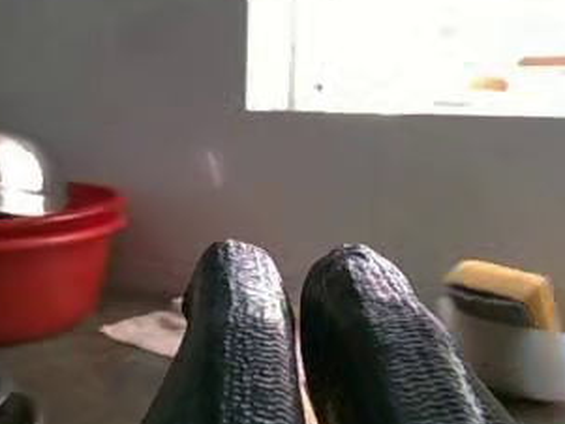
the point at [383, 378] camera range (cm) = 6.8
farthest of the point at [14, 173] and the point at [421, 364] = point at [14, 173]
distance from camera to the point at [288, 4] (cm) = 81.2
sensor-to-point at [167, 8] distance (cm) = 78.8
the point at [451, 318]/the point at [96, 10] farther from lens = point at [96, 10]
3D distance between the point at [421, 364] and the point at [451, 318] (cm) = 49.6
